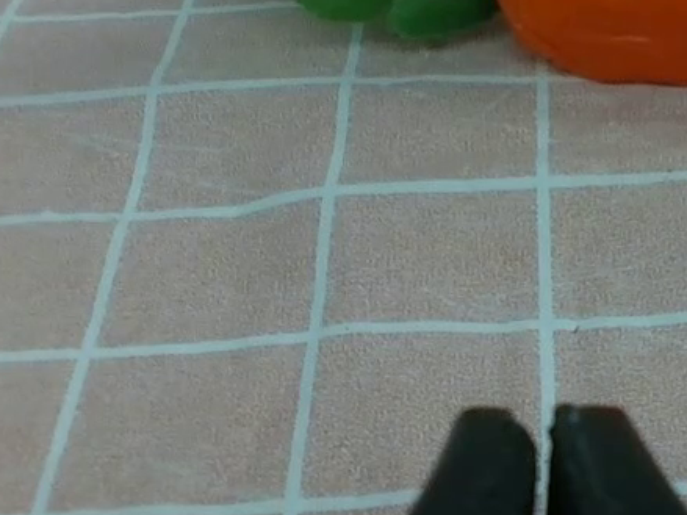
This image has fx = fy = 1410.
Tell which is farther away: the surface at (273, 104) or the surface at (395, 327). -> surface at (273, 104)
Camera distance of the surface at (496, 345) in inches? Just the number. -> 11
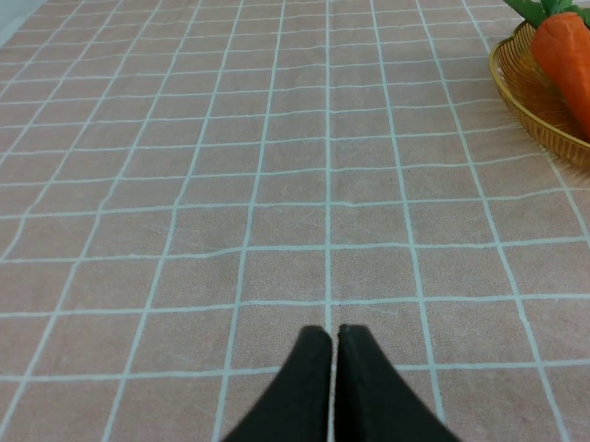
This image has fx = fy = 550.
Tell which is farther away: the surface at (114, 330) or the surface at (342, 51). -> surface at (342, 51)
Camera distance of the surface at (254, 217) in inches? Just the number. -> 13
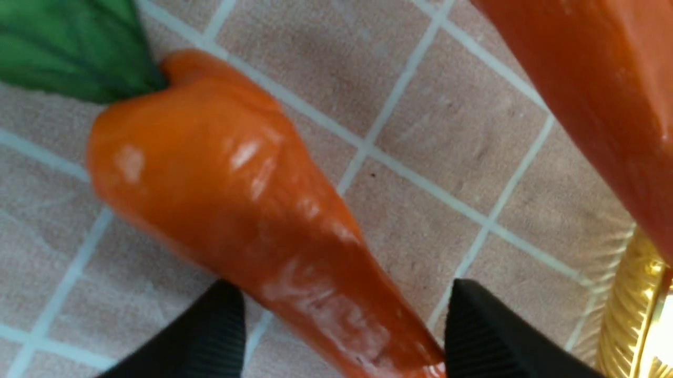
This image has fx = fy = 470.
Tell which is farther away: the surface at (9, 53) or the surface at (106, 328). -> surface at (106, 328)
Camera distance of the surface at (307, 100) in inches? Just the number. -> 5
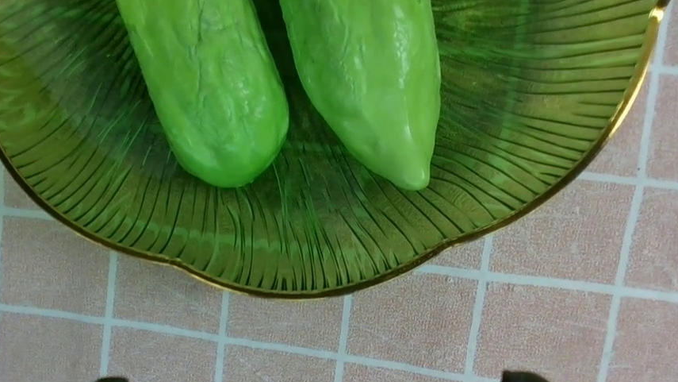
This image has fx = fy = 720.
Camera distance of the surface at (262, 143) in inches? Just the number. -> 9
